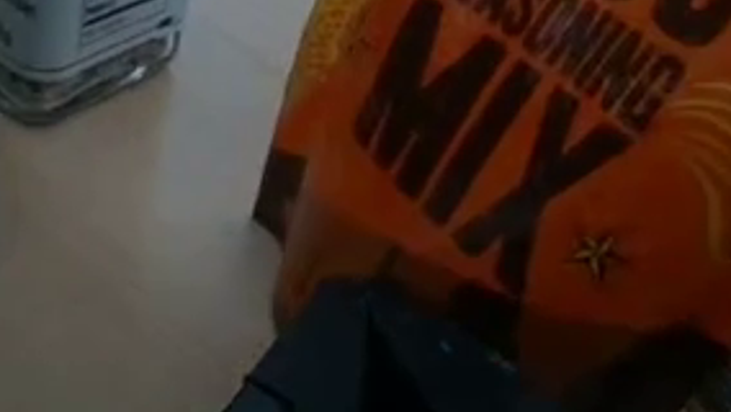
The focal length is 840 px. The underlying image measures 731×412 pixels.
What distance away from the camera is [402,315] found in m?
0.093

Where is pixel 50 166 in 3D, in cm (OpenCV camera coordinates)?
(-5.3, -0.7, 13.5)

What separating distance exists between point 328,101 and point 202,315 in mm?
38

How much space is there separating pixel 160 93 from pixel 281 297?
0.057m

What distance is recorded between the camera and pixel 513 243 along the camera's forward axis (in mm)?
94

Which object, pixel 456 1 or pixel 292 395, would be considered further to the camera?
pixel 456 1

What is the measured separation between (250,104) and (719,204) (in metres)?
0.102

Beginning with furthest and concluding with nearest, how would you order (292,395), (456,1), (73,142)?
1. (73,142)
2. (456,1)
3. (292,395)

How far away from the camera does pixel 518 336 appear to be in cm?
9.6

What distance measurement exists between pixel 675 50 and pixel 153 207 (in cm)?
8.5

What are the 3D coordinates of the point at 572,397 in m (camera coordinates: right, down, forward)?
(0.023, 0.021, 0.096)

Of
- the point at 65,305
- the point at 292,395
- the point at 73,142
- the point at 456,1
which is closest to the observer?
the point at 292,395

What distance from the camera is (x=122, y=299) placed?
4.69 inches

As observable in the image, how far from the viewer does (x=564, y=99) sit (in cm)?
8.8

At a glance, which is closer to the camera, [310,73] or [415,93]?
[415,93]

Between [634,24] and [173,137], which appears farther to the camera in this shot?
[173,137]

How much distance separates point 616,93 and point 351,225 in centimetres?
3.6

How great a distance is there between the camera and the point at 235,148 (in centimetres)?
15.4

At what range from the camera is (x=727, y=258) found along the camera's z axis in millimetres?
87

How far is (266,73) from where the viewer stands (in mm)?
177

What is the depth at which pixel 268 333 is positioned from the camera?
124 millimetres

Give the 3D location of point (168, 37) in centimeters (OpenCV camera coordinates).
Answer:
(-3.9, -3.3, 16.2)
